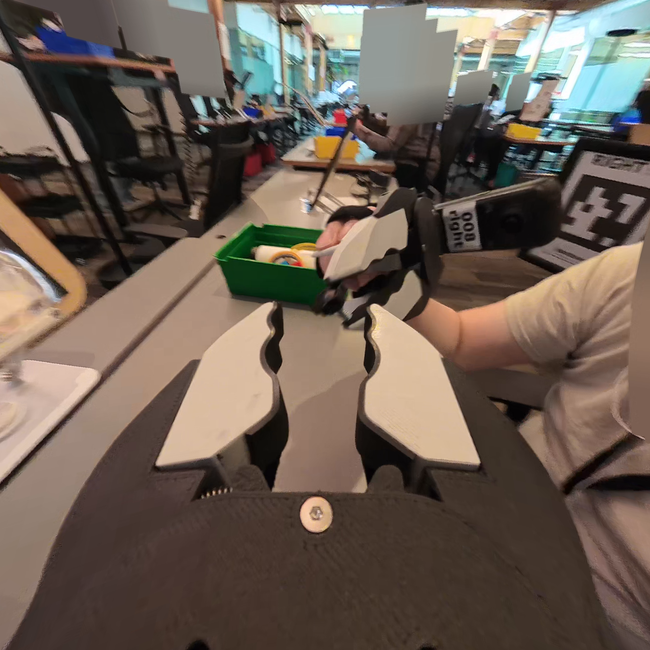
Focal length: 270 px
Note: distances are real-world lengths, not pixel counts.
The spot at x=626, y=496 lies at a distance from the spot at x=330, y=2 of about 7.1m.
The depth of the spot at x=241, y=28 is 5.0m.
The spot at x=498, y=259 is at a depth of 2.4m.
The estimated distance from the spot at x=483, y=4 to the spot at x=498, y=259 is 5.3m.
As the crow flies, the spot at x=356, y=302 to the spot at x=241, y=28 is 7.3m.
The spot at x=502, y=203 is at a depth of 0.2m.
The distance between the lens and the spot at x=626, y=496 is 0.3m.
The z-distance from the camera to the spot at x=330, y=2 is 4.6m.
